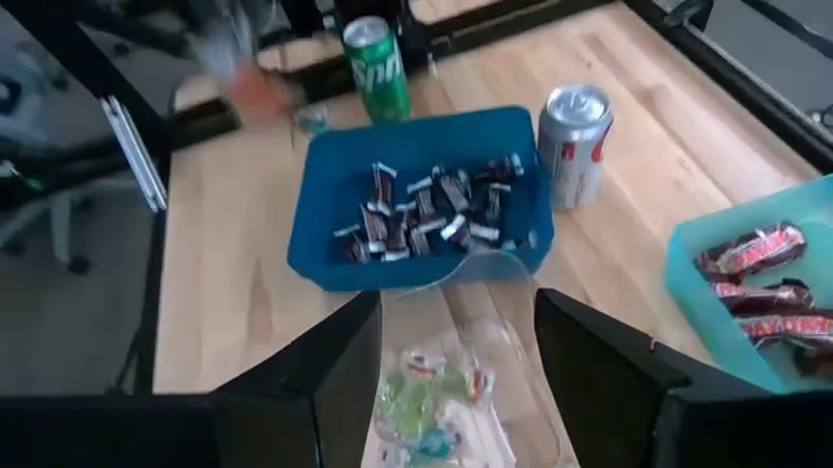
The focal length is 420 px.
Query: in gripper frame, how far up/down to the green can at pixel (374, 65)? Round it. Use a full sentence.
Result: In the end effector's frame, the vertical correction needed to align with the green can at pixel (374, 65) is 0.07m up.
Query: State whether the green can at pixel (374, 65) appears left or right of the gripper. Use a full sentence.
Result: Relative to the gripper, the green can at pixel (374, 65) is on the left.
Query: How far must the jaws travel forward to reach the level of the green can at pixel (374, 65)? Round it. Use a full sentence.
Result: Only counting the approach direction, the green can at pixel (374, 65) is forward of the fingertip plane by 0.44m.
